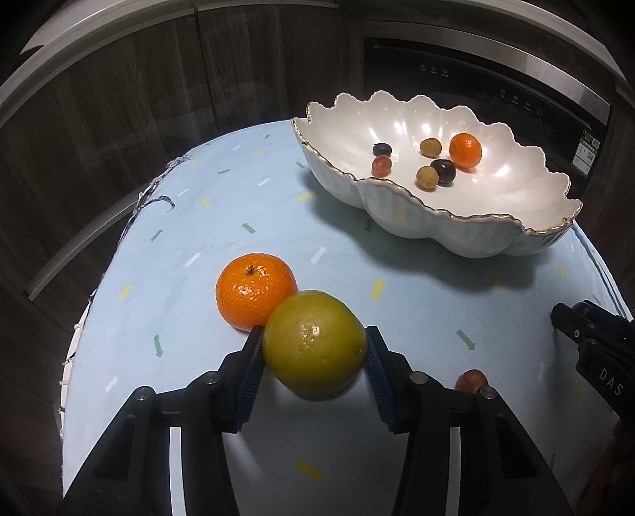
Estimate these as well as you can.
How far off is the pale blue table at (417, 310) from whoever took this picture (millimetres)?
I'd estimate 139 millimetres.

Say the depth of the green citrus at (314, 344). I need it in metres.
Maybe 0.090 metres.

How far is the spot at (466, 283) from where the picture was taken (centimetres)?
Somewhere near 14.8 centimetres.

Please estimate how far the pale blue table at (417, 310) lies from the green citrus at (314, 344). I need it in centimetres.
Roughly 8.1 centimetres in a straight line.

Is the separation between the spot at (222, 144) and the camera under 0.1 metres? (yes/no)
no

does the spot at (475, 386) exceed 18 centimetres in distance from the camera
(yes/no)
no

